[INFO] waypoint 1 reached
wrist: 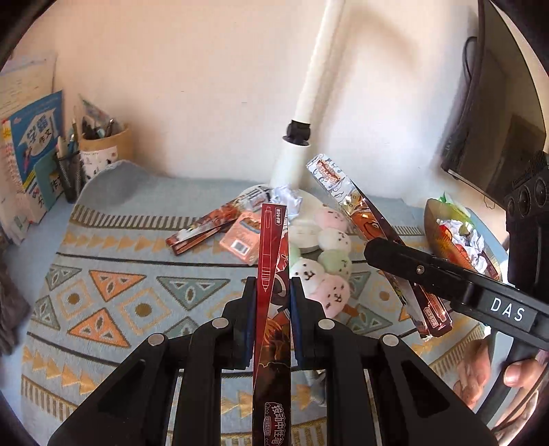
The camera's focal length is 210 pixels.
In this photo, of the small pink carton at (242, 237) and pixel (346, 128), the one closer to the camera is the small pink carton at (242, 237).
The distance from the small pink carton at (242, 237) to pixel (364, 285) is 17.2 cm.
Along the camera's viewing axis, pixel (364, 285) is 25.8 cm out.
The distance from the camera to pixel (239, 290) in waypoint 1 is 22.0 cm.
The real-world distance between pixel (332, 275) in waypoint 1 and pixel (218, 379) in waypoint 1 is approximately 18.8 cm.
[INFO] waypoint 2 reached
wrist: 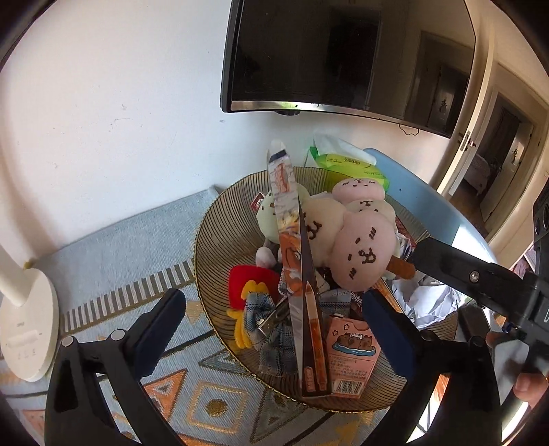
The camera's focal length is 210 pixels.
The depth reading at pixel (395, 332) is 6.2 cm.
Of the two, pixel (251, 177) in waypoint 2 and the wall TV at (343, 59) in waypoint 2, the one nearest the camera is the wall TV at (343, 59) in waypoint 2.
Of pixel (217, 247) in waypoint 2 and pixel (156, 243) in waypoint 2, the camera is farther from pixel (156, 243) in waypoint 2.
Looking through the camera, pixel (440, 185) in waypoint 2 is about 96.9 cm away.
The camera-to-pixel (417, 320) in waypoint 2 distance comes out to 13.1 cm.
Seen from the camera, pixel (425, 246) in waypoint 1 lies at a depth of 36.0 cm.
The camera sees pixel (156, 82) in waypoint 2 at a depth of 15.6 cm.
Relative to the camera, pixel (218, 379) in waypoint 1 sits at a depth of 5.3 cm.
